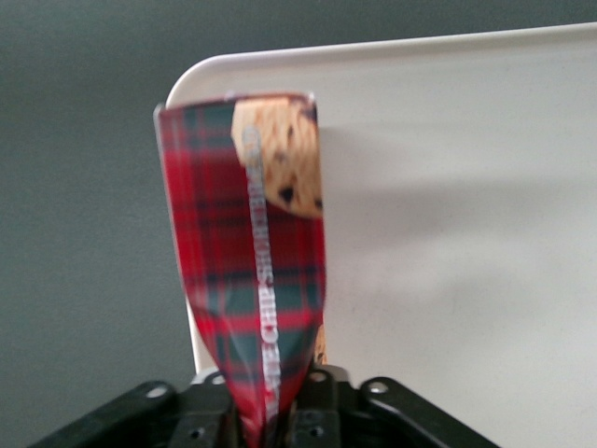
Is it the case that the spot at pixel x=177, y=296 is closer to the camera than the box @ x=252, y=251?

No.

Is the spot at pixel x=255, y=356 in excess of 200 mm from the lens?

No.

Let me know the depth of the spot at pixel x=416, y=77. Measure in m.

0.176 m.

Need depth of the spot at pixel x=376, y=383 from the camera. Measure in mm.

109 mm.

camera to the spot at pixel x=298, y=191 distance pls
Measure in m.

0.091 m.

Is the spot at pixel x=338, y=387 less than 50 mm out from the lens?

No.

